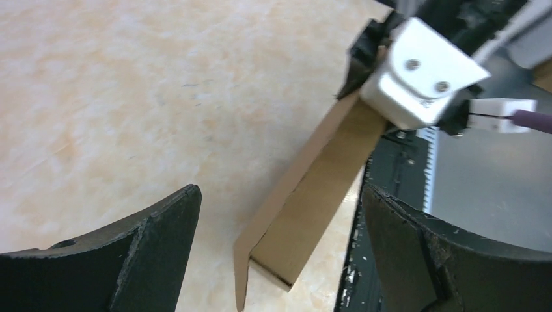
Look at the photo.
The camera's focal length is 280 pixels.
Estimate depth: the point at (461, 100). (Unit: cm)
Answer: 15.0 centimeters.
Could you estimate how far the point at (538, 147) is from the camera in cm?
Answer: 59.6 centimeters.
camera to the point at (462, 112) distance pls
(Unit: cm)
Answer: 15.1 centimeters.
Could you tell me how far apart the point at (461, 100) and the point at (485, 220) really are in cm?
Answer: 47.9 centimeters.
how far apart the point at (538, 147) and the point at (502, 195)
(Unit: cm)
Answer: 16.5 centimeters.
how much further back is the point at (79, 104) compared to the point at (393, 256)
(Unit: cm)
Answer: 32.1 centimeters.
